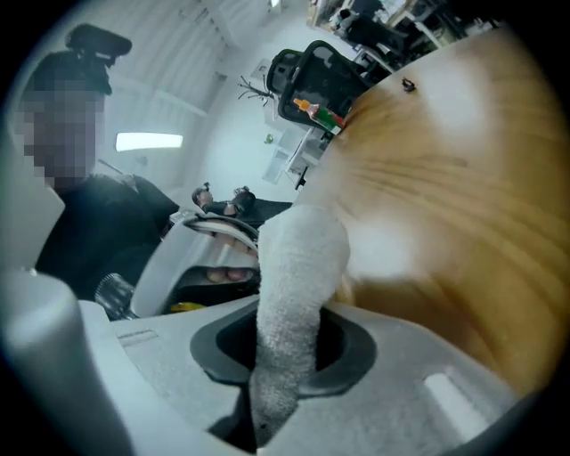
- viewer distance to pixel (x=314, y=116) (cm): 35
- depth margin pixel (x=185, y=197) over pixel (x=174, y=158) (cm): 67
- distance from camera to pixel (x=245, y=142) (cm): 221
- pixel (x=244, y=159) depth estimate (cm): 237
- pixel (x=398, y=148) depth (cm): 14
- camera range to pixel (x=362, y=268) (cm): 14
